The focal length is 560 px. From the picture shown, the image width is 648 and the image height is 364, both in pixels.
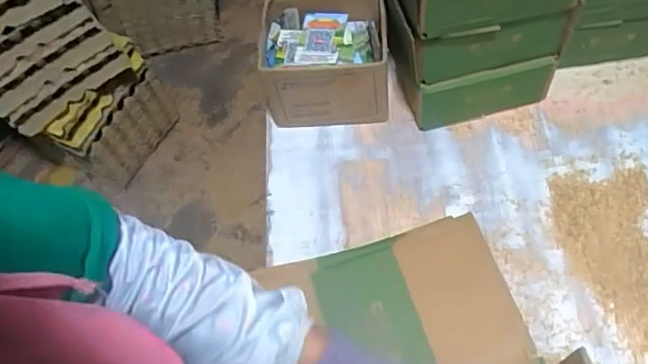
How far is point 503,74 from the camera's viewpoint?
2.346ft

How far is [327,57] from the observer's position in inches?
28.71

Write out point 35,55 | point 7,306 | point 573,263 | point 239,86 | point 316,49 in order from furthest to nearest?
point 239,86 > point 35,55 > point 316,49 > point 573,263 > point 7,306

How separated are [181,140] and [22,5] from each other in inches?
25.71

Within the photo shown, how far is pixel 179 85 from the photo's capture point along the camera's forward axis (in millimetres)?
1843

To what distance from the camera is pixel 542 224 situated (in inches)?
27.04

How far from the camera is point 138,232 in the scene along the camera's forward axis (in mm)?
408

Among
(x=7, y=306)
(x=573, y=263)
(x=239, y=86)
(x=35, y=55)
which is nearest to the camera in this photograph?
(x=7, y=306)

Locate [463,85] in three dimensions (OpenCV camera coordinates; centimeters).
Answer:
(18.2, -12.6, 71.3)

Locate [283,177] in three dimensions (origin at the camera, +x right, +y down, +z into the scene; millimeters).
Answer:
(-52, -7, 761)

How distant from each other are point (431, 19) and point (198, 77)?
1.37m

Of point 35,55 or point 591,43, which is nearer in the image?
point 591,43

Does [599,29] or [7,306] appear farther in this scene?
[599,29]

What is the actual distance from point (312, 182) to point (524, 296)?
0.31 meters

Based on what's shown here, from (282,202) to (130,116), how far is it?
3.073ft

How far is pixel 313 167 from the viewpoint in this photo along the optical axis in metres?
0.77

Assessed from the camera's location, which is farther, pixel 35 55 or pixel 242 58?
pixel 242 58

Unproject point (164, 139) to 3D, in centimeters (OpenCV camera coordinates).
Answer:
(-46.2, -12.6, 168.3)

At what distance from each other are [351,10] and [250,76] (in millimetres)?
1148

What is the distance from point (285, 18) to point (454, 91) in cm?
26.3

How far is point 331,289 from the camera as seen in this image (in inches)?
24.22

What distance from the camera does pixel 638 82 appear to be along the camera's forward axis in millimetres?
784

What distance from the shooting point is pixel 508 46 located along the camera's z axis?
0.67m
